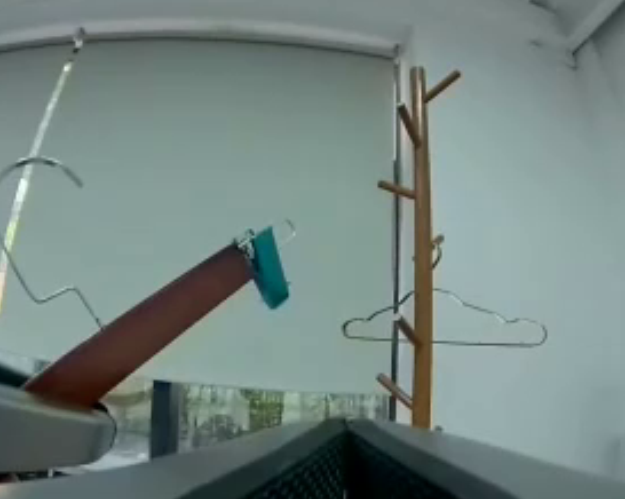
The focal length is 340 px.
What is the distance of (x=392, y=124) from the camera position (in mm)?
1591

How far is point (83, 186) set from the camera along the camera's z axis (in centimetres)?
144.7

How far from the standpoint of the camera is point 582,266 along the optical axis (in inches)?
48.40

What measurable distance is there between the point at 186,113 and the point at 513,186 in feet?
4.956

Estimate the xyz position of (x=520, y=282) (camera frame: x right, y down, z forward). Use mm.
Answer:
(802, 128, 1192)

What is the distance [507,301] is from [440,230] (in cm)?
37.3

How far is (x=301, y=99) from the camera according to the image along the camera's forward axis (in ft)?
5.226

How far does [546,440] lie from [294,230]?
130.1cm

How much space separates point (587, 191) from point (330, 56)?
4.754 ft

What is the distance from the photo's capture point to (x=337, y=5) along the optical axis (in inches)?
59.38

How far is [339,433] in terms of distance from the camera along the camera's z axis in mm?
96

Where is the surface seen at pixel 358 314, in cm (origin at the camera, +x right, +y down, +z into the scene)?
(18.2, 26.2, 136.0)

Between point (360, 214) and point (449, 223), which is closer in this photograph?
point (449, 223)

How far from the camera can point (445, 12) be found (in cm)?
149.4

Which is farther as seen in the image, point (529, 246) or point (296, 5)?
point (296, 5)

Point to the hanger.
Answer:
(49, 294)

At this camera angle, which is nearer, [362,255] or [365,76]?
[362,255]

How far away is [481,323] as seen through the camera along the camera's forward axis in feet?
3.743
